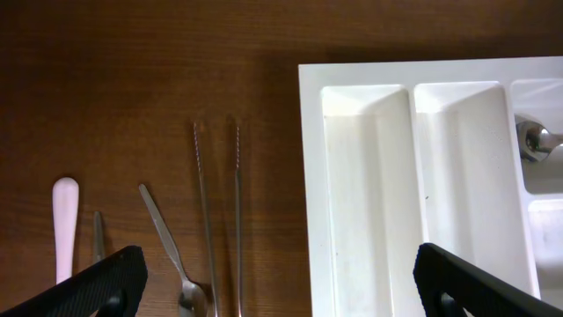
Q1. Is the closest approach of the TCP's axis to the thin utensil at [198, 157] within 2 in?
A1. No

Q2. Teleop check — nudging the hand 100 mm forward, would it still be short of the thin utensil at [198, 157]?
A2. Yes

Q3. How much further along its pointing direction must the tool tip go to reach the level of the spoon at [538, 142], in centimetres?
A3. 17.6 cm in the pointing direction.

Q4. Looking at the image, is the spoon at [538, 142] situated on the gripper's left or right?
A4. Right.

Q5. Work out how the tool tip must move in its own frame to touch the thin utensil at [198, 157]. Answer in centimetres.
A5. You'd move 8.0 cm to the left, 4.6 cm down and 17.6 cm forward.

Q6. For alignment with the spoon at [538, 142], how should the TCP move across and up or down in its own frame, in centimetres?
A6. The alignment correction needed for the spoon at [538, 142] in the gripper frame is 24.2 cm to the right and 3.0 cm down.

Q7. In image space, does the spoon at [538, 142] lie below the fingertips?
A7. No.

